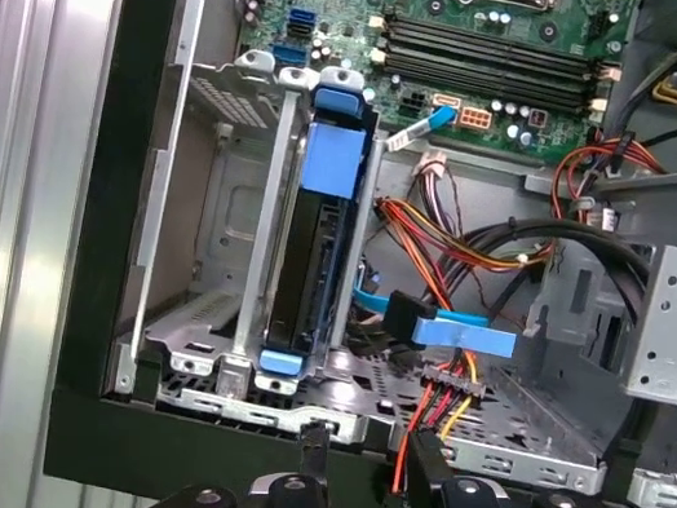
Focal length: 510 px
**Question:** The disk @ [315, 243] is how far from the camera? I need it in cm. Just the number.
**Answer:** 21.1

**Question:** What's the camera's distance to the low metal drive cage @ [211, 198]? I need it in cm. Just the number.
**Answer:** 36.1

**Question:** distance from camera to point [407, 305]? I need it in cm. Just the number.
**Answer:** 16.1

